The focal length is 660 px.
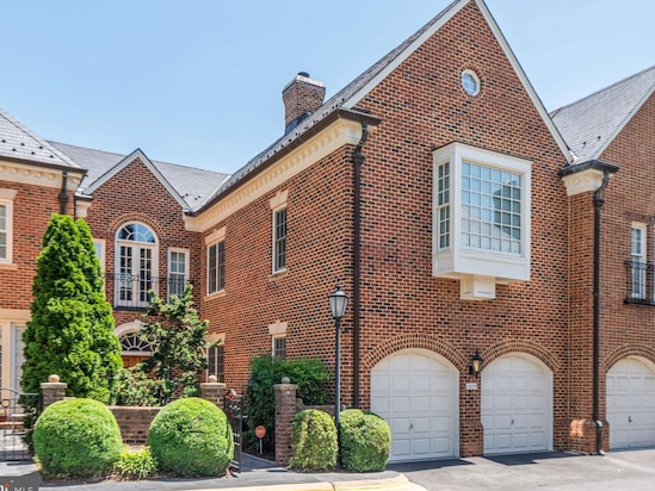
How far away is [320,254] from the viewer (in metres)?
14.3

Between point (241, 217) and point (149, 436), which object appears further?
point (241, 217)

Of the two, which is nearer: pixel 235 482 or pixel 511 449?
pixel 235 482

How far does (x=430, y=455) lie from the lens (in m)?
14.0

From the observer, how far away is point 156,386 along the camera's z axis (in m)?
15.2

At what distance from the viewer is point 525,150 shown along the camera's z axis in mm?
15931

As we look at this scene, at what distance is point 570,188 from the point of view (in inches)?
651

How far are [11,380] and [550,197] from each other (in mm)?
14204

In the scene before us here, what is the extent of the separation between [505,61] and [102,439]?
12150 mm

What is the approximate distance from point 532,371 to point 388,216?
5.50 m

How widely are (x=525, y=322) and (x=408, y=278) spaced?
353 cm

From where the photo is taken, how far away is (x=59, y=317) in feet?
43.3

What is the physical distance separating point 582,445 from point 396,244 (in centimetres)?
669

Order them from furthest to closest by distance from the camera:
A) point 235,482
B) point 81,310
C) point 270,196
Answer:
point 270,196 > point 81,310 > point 235,482

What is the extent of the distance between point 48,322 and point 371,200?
273 inches

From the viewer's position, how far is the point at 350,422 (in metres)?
11.9

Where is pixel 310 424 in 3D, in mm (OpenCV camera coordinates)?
(-296, 3188, 11710)

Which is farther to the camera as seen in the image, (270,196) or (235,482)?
(270,196)

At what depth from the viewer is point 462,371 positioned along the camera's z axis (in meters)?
14.3

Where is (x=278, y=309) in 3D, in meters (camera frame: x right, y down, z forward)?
(-1.21, 1.58, 16.31)

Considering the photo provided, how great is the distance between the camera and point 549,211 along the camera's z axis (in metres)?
16.2

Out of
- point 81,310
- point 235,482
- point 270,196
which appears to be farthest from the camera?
point 270,196

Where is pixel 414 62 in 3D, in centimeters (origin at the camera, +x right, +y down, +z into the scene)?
(193, -405, 1458)
